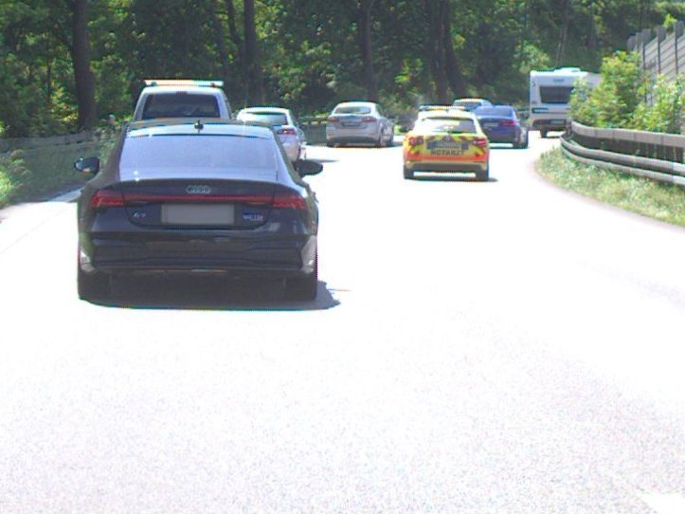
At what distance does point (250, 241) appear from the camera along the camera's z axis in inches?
936

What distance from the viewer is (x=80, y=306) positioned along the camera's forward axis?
78.9 ft

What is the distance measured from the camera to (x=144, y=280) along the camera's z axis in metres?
24.2

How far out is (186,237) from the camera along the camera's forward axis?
78.2 ft

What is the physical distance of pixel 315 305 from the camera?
2450 cm

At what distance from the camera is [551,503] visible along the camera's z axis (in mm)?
12592

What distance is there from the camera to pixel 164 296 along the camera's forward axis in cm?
2546

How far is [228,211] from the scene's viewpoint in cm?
2391

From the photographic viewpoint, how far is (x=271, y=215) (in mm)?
24022

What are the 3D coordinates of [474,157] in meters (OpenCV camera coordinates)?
(2.72, -2.04, 67.26)
